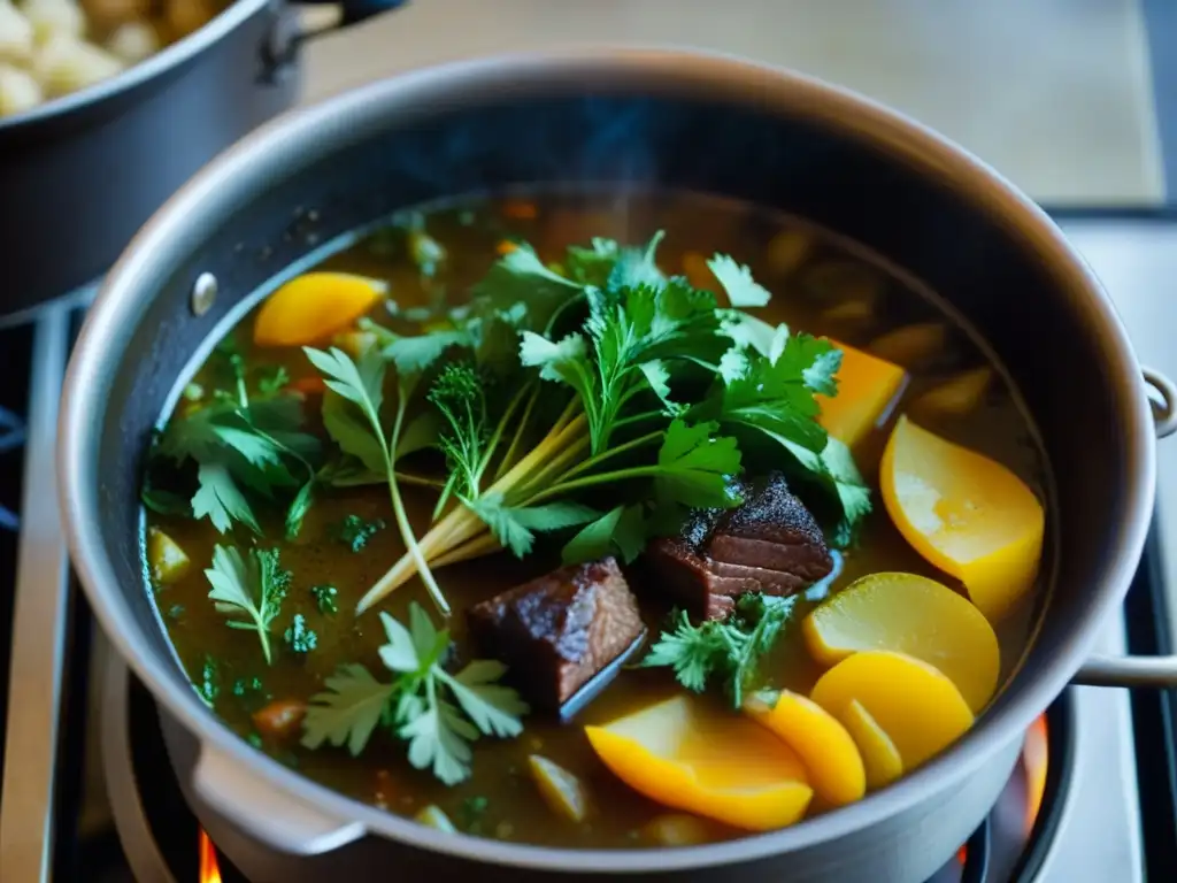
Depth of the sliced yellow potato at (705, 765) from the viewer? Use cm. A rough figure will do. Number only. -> 43
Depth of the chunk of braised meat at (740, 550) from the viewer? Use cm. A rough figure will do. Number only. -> 46
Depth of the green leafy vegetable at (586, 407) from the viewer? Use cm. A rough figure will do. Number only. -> 47
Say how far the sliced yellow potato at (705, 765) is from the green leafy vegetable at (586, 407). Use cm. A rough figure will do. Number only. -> 9
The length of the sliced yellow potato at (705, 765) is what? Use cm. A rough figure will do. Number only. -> 5
